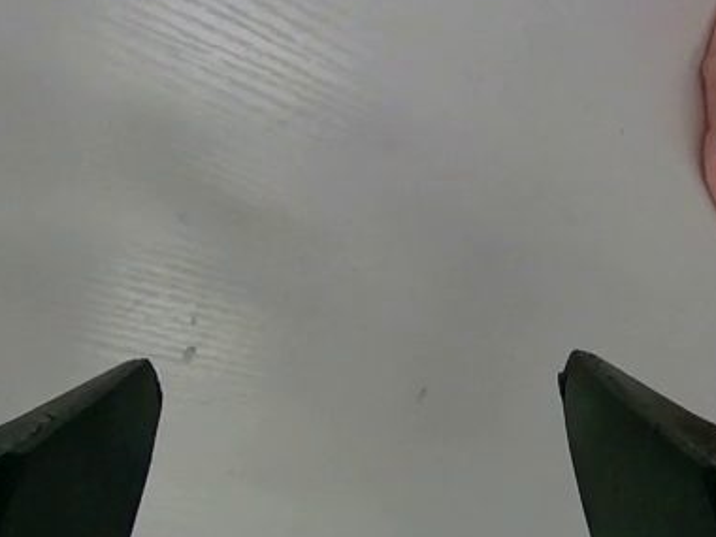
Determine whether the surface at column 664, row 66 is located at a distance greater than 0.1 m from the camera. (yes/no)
Yes

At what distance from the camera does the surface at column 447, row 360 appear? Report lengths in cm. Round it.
28

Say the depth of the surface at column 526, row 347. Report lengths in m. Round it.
0.30

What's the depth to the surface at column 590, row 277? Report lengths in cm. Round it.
30

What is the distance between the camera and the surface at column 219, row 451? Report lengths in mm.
260

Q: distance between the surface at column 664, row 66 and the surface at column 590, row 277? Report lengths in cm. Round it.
9

